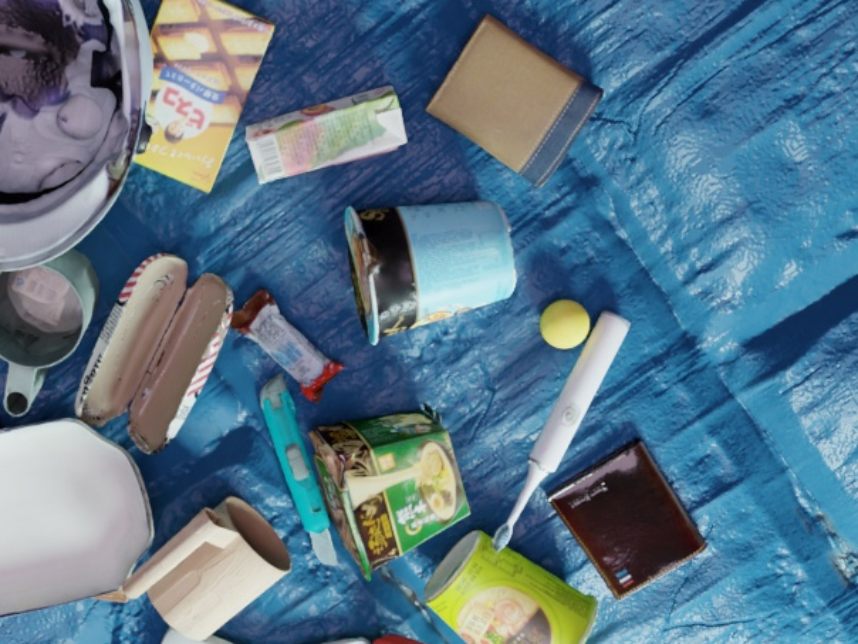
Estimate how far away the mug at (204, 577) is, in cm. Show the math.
Edge pixels: (161, 618), (267, 521)
Real span ≈ 12.3 cm
Span in the image = √((267 - 161)² + (618 - 521)²) = 144 px
Focal length ≈ 1300 px
Distance from the camera = focal length × real span / span in the image = 1300 × 12.3 / 144 = 111.0 cm
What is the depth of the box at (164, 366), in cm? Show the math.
Edge pixels: (177, 256), (91, 426)
Real span ≈ 15.7 cm
Span in the image = √((177 - 91)² + (426 - 256)²) = 191 px
Distance from the camera = focal length × real span / span in the image = 1300 × 15.7 / 191 = 106.9 cm
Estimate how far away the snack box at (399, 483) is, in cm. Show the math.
Edge pixels: (327, 425), (369, 577)
Real span ≈ 13.3 cm
Span in the image = √((369 - 327)² + (577 - 425)²) = 158 px
Distance from the camera = focal length × real span / span in the image = 1300 × 13.3 / 158 = 109.4 cm
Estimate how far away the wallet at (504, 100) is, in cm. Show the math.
Edge pixels: (454, 63), (572, 142)
Real span ≈ 11.1 cm
Span in the image = √((572 - 454)² + (142 - 63)²) = 142 px
Distance from the camera = focal length × real span / span in the image = 1300 × 11.1 / 142 = 101.6 cm
